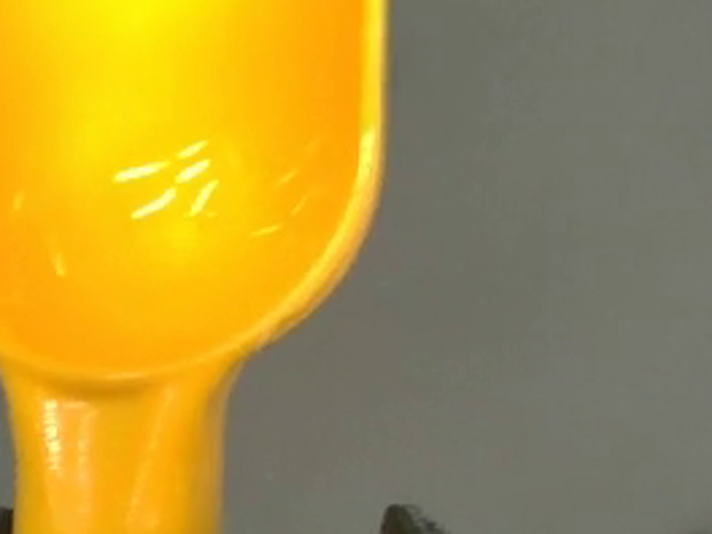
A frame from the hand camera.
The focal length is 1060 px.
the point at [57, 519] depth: 11.7 centimeters
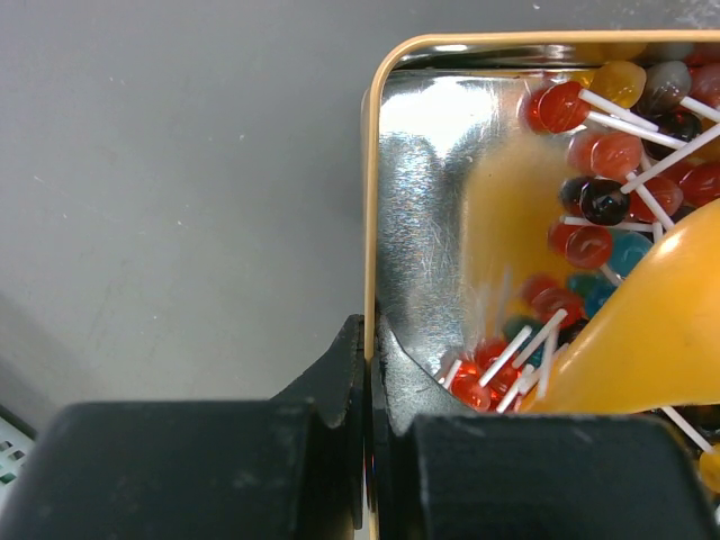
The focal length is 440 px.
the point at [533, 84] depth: 13.9 centimeters
